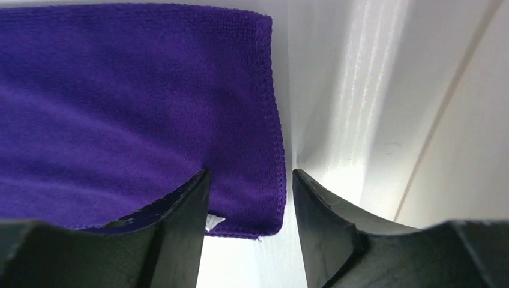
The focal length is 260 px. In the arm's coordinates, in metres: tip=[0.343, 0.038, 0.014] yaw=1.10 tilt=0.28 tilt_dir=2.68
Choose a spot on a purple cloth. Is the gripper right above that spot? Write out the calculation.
Purple cloth: at (138, 103)
Spot straight below the gripper: (250, 173)
Offset right in the image ~ -0.055 m
Offset up in the image ~ 0.043 m
Image right, in the arm's axes = (cos(yaw), sin(yaw)) = (cos(1.10), sin(1.10)) = (0.454, 0.891)
Image up, in the arm's axes = (-sin(yaw), cos(yaw)) = (-0.891, 0.454)
Move = offset right * image right + offset up * image up = -0.055 * (0.454, 0.891) + 0.043 * (-0.891, 0.454) = (-0.063, -0.029) m
New position = tip + move = (0.343, 0.038) + (-0.063, -0.029) = (0.280, 0.009) m
Distance to move = sqrt((-0.063)**2 + (-0.029)**2) = 0.069 m
Lined up (within 0.02 m)? 0.069 >= 0.02, so no
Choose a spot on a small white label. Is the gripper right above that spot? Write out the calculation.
Small white label: at (214, 220)
Spot straight below the gripper: (250, 173)
Offset right in the image ~ -0.023 m
Offset up in the image ~ -0.039 m
Image right, in the arm's axes = (cos(yaw), sin(yaw)) = (cos(1.10), sin(1.10)) = (0.454, 0.891)
Image up, in the arm's axes = (-sin(yaw), cos(yaw)) = (-0.891, 0.454)
Move = offset right * image right + offset up * image up = -0.023 * (0.454, 0.891) + (-0.039) * (-0.891, 0.454) = (0.024, -0.038) m
New position = tip + move = (0.343, 0.038) + (0.024, -0.038) = (0.367, 0.000) m
Distance to move = sqrt(0.024**2 + (-0.038)**2) = 0.045 m
Lined up (within 0.02 m)? 0.045 >= 0.02, so no
